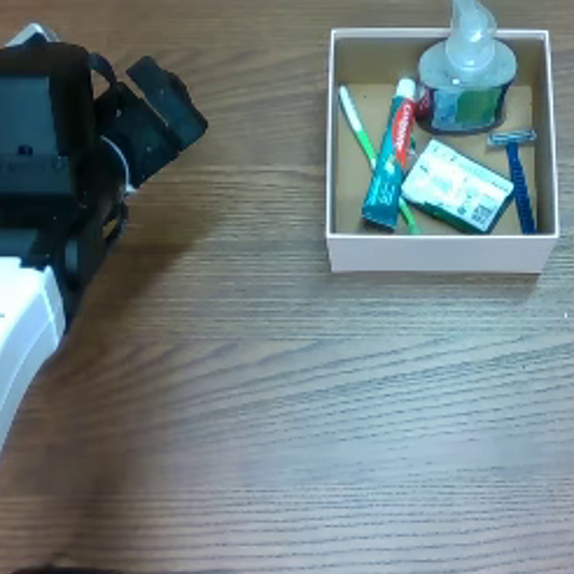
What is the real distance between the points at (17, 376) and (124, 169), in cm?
21.9
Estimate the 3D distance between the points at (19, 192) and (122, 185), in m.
0.10
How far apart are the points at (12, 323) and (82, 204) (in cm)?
11.6
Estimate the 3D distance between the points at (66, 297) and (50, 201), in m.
0.07
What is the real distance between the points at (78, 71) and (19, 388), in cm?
19.4
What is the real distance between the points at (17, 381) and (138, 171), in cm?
24.4
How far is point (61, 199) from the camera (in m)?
0.63
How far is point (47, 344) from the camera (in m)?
0.57
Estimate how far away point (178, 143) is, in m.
0.75
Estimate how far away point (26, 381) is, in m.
0.55
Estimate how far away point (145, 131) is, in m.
0.74
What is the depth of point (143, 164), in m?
0.75
